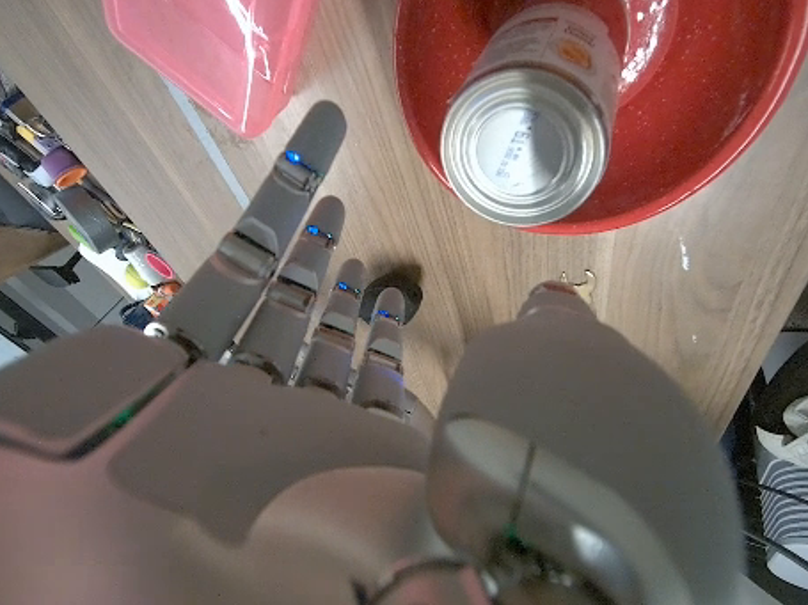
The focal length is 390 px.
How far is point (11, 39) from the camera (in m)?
0.400
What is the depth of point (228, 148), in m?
0.379
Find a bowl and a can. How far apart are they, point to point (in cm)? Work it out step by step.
Bowl: at (721, 22), depth: about 17.1 cm
Can: at (528, 123), depth: about 14.4 cm
Gap in the image plane: about 10.7 cm
Depth gap = 17.1 - 14.4 = 2.7 cm
Straight-line distance = sqrt(gap in the image plane^2 + depth gap^2) = sqrt(10.7^2 + 2.7^2) = 11.0 cm
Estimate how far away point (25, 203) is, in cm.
143.7
